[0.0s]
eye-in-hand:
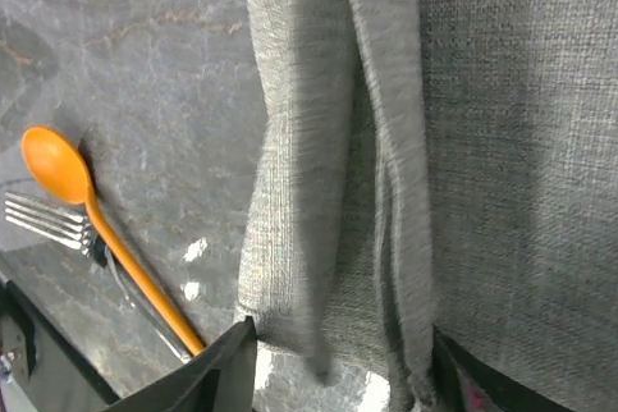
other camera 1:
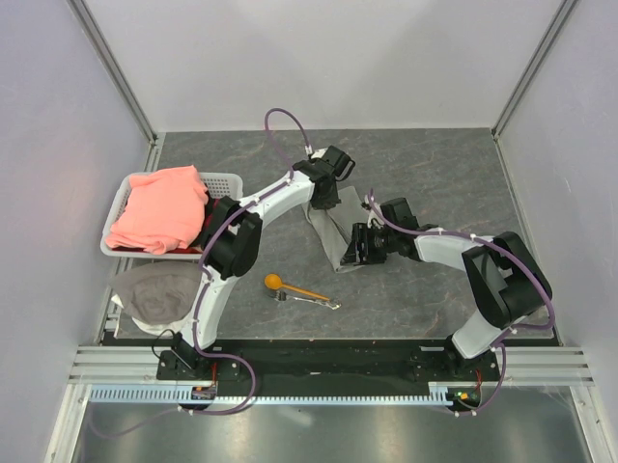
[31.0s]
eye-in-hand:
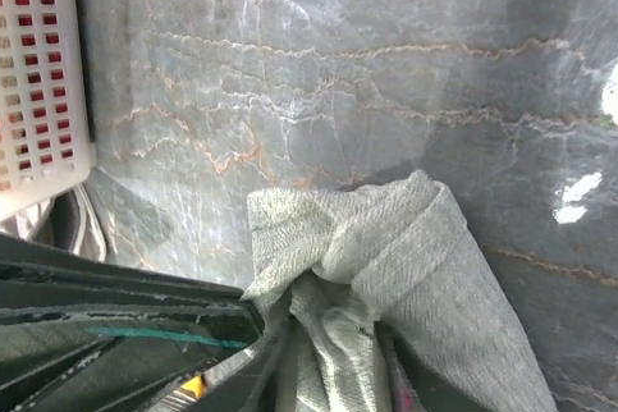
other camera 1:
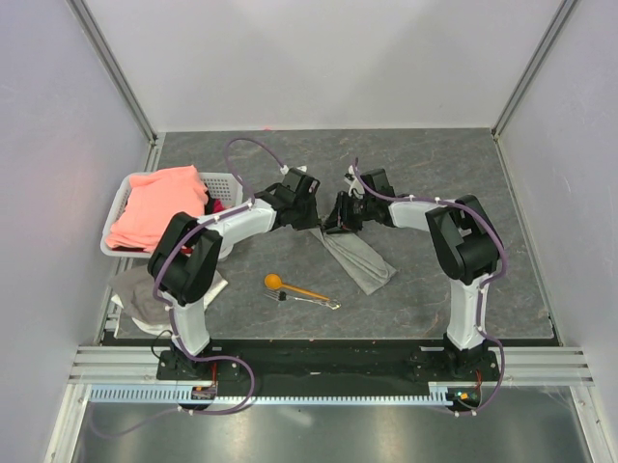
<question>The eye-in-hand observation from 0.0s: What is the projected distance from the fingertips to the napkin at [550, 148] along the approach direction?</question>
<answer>0.016 metres</answer>
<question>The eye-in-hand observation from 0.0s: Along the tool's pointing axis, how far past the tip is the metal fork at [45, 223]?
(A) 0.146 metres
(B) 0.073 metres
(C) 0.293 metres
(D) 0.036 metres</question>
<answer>A</answer>
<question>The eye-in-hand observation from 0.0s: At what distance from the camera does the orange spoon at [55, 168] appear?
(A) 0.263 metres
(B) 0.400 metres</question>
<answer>A</answer>
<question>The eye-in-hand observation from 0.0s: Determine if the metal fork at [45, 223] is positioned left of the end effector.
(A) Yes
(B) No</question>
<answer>A</answer>
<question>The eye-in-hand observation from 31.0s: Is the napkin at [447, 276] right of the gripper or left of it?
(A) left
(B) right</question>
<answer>B</answer>
